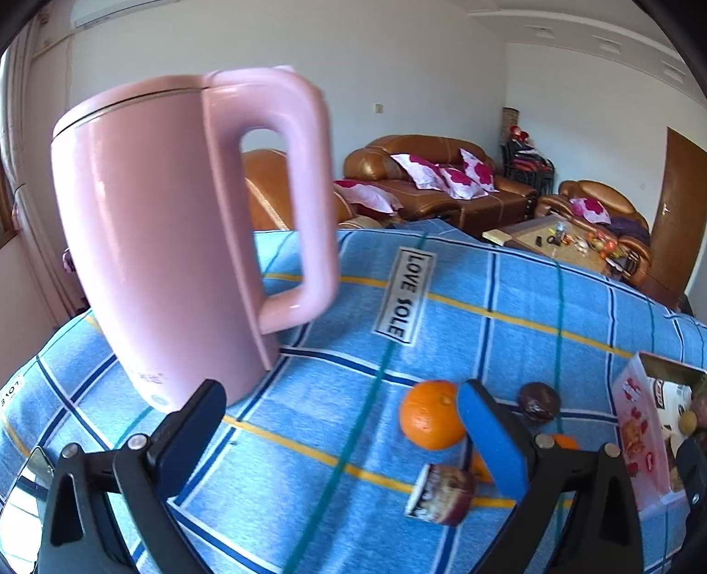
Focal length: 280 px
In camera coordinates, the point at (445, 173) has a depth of 215.8 centimetres.
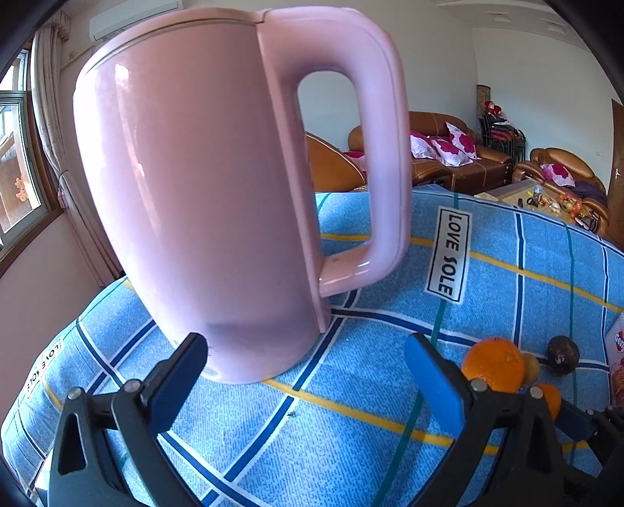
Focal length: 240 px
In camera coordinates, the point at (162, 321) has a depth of 12.1 centimetres.
